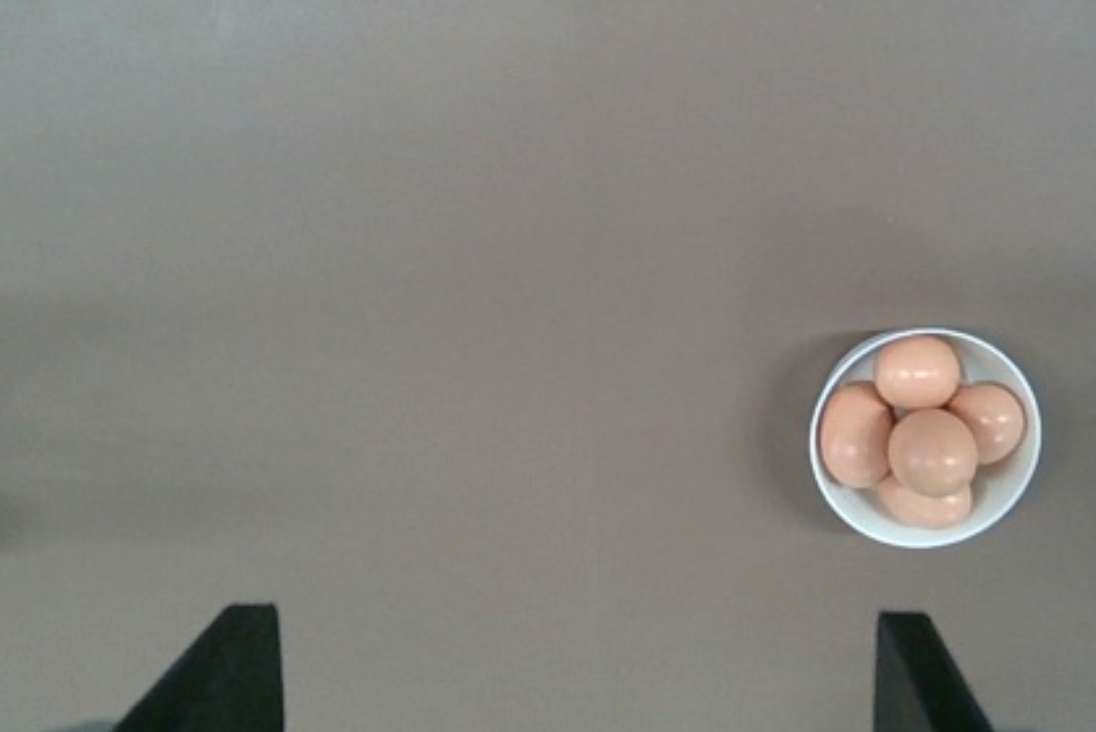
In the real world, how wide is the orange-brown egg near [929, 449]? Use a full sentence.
The span of the orange-brown egg near [929, 449] from edge to edge is 43 mm.
